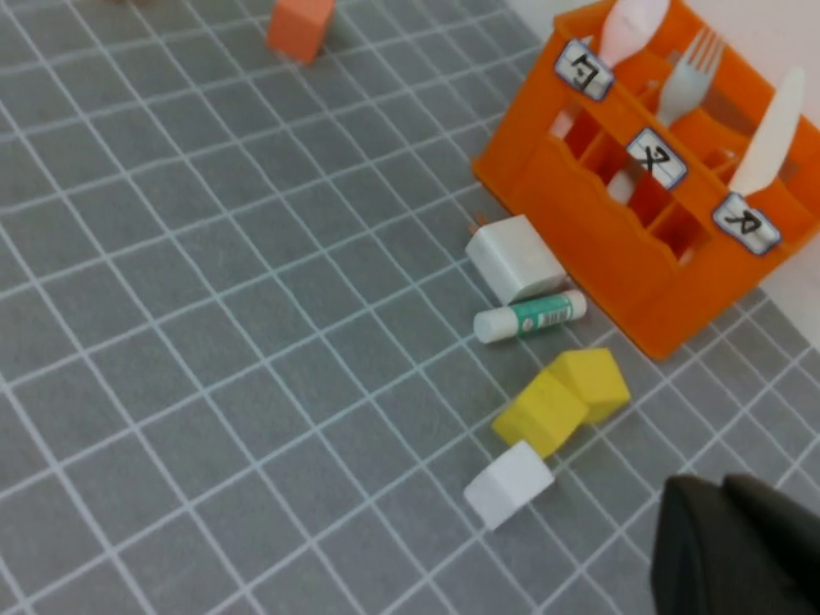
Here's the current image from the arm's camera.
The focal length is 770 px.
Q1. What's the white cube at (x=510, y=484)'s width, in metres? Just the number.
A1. 0.026

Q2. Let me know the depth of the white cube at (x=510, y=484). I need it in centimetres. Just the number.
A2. 40.0

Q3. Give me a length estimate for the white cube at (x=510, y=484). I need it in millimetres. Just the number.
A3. 45

